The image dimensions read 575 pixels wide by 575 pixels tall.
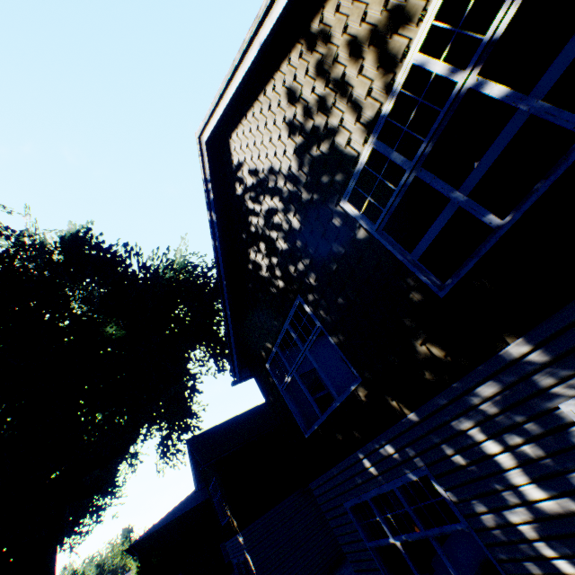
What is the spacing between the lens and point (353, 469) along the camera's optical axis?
18.3 ft

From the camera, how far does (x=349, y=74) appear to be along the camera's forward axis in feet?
12.9

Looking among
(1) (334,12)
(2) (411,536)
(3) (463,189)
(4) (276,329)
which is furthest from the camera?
(3) (463,189)

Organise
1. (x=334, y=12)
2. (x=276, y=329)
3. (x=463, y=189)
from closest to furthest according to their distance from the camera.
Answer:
(x=334, y=12) → (x=276, y=329) → (x=463, y=189)

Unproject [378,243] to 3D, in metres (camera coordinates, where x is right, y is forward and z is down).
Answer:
(1.30, 4.09, -0.62)

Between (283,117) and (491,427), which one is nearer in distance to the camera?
(491,427)

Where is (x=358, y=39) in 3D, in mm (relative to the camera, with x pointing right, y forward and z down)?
(926, 3729, -3210)

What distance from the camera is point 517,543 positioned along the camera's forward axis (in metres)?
3.33

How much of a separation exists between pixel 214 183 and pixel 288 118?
123 inches

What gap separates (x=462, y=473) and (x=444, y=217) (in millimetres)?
6654

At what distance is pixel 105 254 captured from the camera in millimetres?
21219

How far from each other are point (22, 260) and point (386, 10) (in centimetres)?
2436

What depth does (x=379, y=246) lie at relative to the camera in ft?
13.4

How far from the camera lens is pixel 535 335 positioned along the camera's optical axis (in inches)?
111

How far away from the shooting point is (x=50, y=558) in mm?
16125

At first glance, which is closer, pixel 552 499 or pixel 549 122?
pixel 552 499

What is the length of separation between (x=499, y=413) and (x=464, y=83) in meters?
3.54

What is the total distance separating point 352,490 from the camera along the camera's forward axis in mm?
5750

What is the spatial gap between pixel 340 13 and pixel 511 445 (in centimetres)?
575

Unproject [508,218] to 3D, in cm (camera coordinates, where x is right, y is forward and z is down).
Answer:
(218, 284, -68)

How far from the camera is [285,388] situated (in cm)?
735

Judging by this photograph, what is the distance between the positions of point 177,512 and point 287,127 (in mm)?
39405
